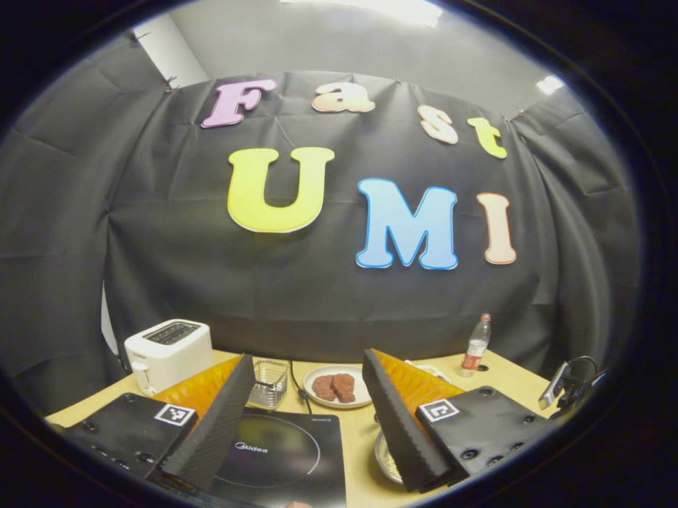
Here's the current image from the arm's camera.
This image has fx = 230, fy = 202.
Operator: distance from camera to the spot at [143, 279]?
Robot: 57.6 centimetres
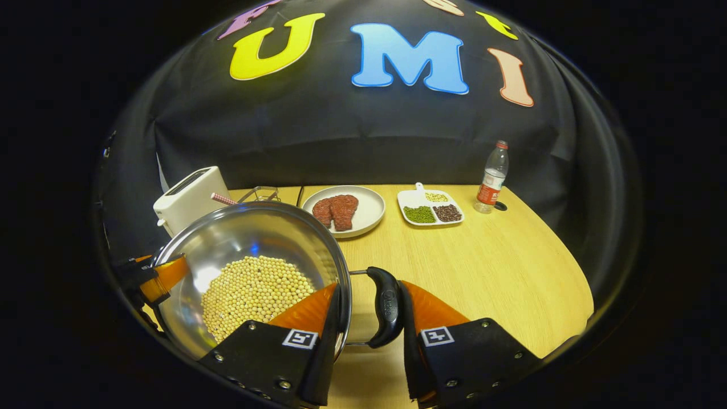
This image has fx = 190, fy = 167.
Operator: distance from camera to the spot at [378, 176]?
Robot: 56.7 centimetres
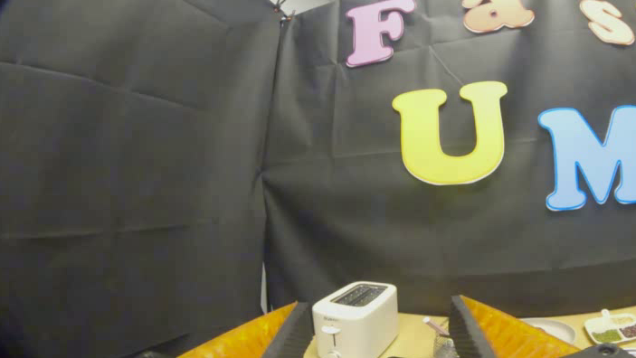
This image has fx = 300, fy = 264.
Operator: distance from camera to the spot at [619, 182]?
Robot: 47.7 centimetres
